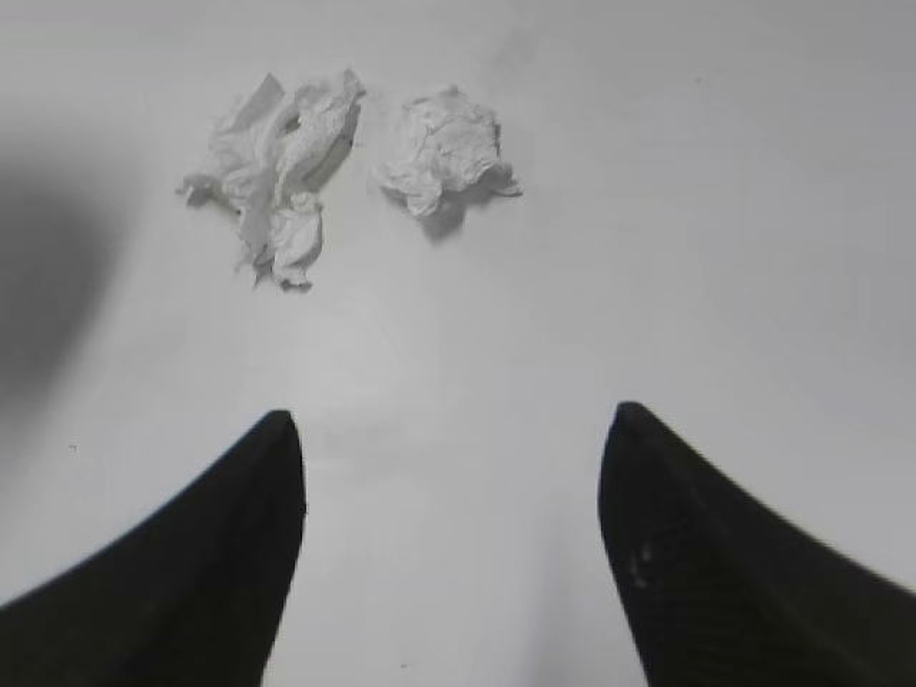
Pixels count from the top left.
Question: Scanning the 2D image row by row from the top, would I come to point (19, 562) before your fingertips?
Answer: No.

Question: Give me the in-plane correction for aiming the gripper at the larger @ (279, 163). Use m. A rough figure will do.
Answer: Left 0.08 m, up 0.00 m.

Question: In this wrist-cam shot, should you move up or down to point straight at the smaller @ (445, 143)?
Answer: Up.

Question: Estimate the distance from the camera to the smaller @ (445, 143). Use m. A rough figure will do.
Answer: 0.33 m.

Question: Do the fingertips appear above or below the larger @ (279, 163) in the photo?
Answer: Below.

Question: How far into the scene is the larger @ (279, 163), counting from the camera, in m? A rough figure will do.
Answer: 0.34 m.

